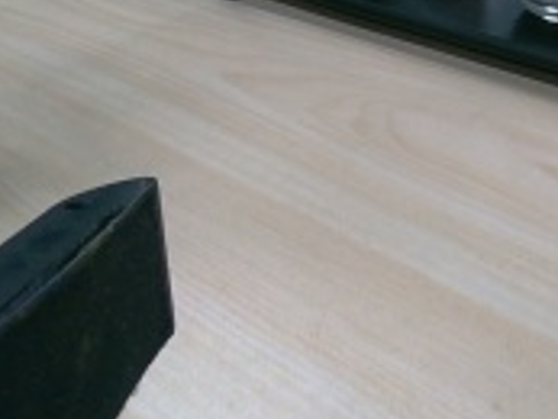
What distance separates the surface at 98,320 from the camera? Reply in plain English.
Relative to the camera, the surface at 98,320 sits at a depth of 73 millimetres.
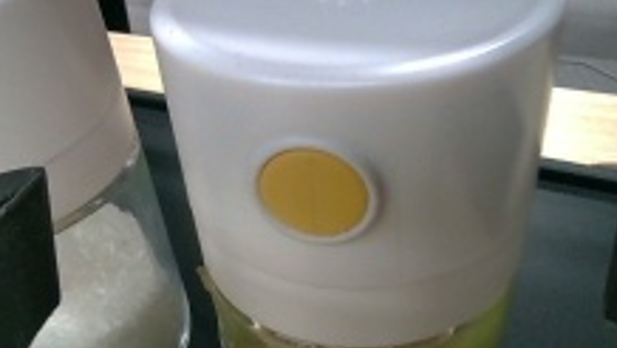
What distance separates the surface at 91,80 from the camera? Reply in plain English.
Relative to the camera, the surface at 91,80 sits at a depth of 121 millimetres.
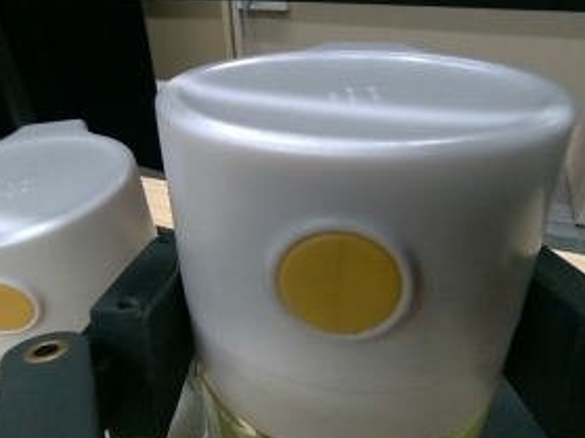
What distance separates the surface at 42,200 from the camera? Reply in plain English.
Relative to the camera, the surface at 42,200 sits at a depth of 108 millimetres.
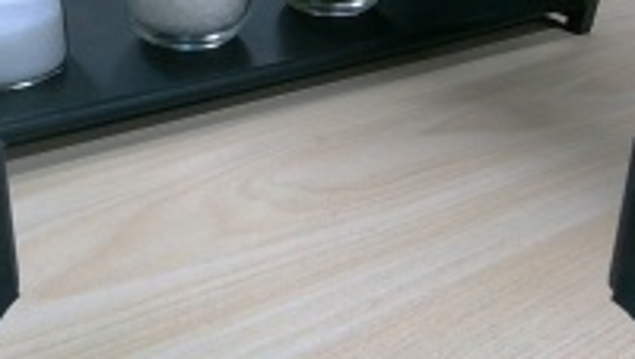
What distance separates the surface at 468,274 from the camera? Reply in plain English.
Relative to the camera, the surface at 468,274 sits at a depth of 207 millimetres.
